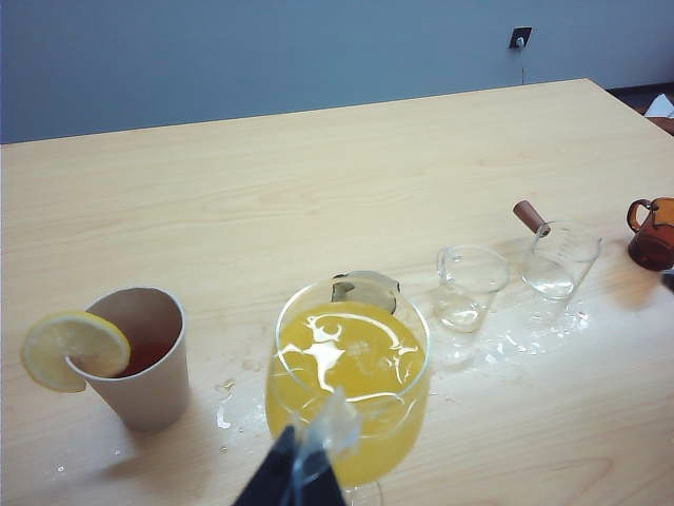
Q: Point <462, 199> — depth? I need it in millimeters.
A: Approx. 599 millimeters.
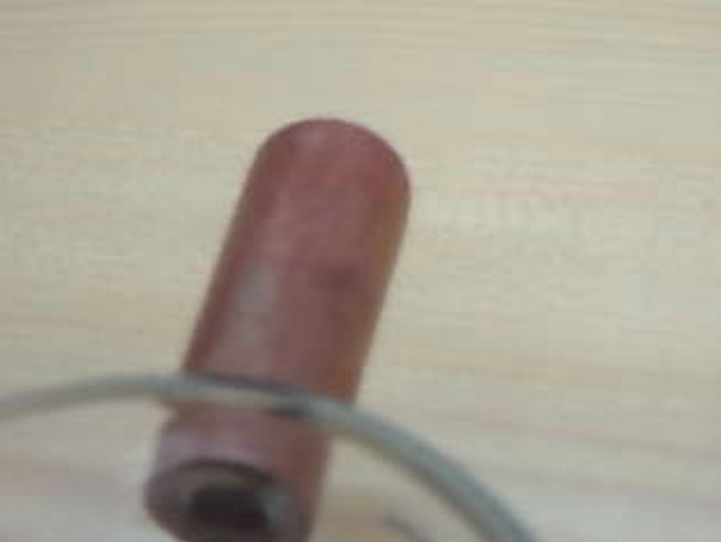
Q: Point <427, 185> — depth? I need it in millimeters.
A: Approx. 179 millimeters.
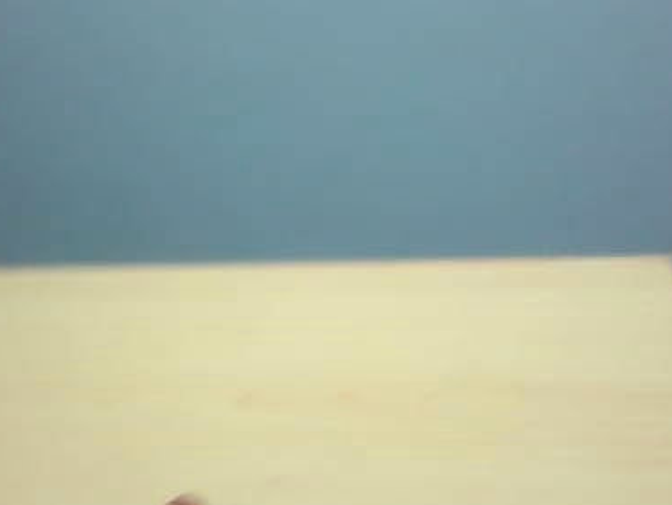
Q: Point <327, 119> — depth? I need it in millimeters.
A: Approx. 1780 millimeters.
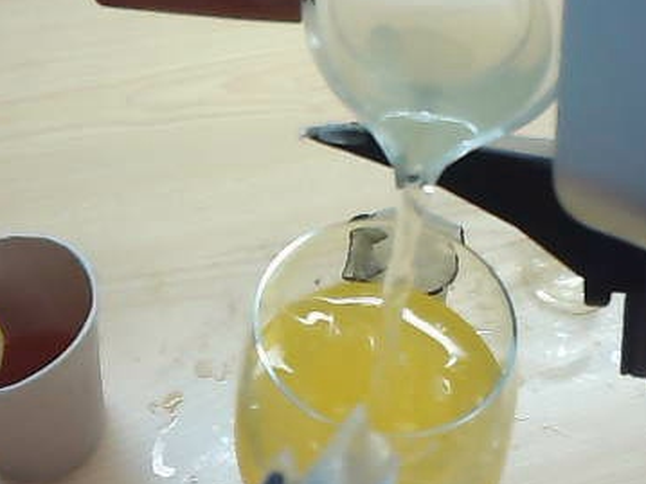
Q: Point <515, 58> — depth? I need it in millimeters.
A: Approx. 163 millimeters.
